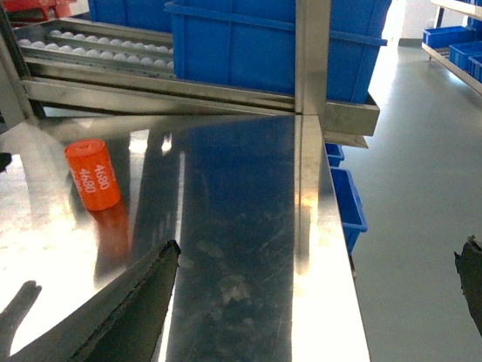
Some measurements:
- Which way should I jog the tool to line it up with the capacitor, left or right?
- Left for the capacitor.
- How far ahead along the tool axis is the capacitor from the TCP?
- Around 0.291 m to go.
